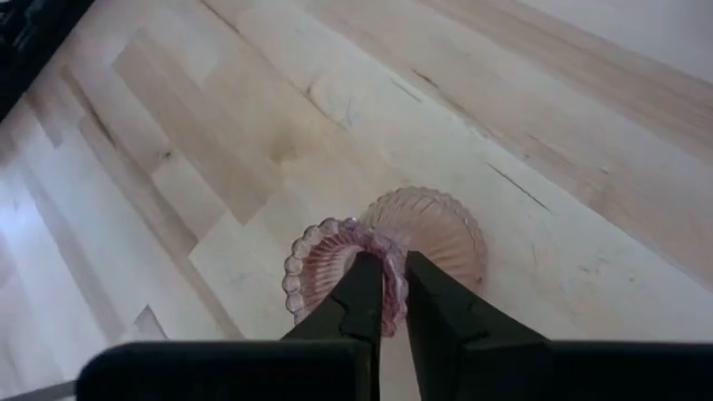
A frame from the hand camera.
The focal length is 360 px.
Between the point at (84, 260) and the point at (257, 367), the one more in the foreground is the point at (257, 367).
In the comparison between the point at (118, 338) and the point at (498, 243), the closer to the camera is the point at (498, 243).
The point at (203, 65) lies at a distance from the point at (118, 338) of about twenty-two centimetres.
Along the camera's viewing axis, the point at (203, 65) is twenty-nine centimetres out.
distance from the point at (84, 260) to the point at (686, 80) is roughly forty-two centimetres
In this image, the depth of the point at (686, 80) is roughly eighteen centimetres.
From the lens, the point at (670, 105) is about eighteen centimetres away.
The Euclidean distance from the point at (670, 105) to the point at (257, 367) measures twenty-three centimetres.
